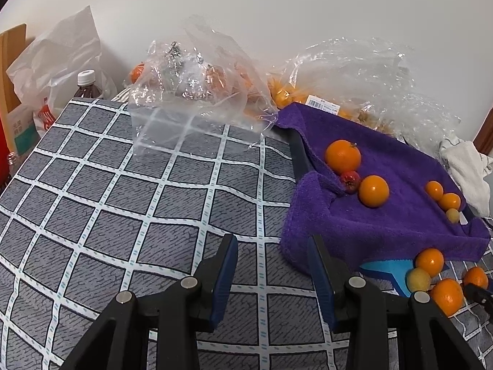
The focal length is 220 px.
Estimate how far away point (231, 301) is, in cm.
11.8
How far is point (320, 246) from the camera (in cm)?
10.2
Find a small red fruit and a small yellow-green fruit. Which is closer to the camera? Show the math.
Small red fruit: at (351, 179), depth: about 22.3 cm
Small yellow-green fruit: at (418, 277), depth: about 15.7 cm
Depths: 15.7 < 22.3
Answer: small yellow-green fruit
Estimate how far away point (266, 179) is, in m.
0.213
